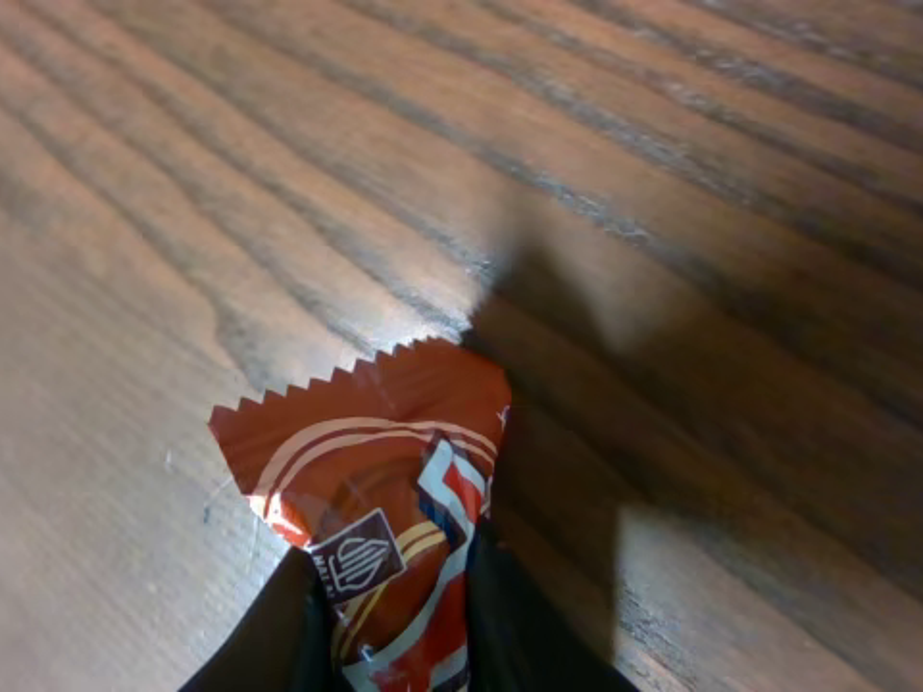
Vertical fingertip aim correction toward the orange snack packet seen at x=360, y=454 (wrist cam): Up.
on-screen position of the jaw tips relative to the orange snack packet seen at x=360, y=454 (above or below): Below.
